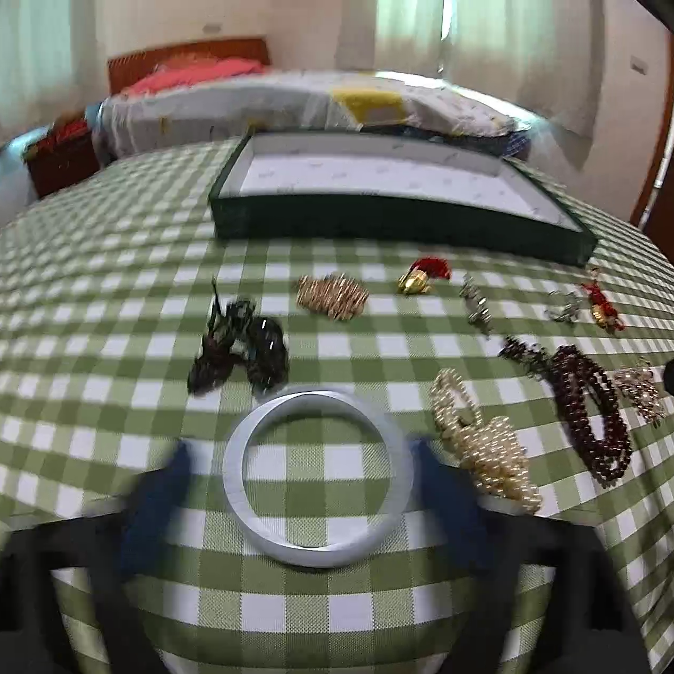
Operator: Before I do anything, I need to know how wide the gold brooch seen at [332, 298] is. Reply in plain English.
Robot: The gold brooch seen at [332, 298] has a width of 4 centimetres.
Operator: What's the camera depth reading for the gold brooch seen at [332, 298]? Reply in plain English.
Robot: The camera sees the gold brooch seen at [332, 298] at a depth of 17 centimetres.
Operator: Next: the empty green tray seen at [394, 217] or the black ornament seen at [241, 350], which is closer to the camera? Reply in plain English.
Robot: Of the empty green tray seen at [394, 217] and the black ornament seen at [241, 350], the shallower in depth is the black ornament.
